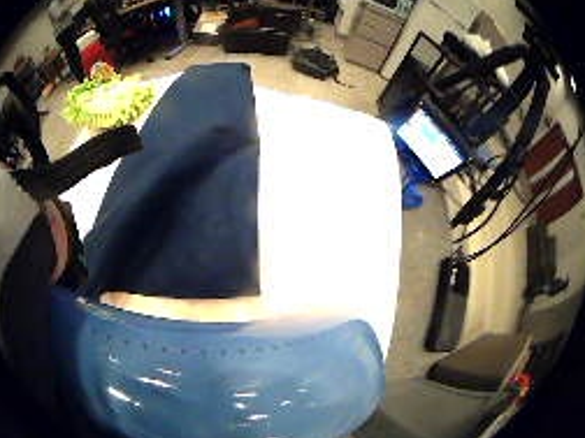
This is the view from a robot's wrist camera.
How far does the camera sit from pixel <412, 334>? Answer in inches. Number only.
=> 7.8
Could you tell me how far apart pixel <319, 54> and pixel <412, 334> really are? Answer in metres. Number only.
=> 1.905
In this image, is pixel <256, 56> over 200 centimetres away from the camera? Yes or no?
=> no
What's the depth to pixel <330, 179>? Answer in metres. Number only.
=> 0.235
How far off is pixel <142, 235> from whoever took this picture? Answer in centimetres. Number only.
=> 14.9
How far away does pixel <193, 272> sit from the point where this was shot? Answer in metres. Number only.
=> 0.165
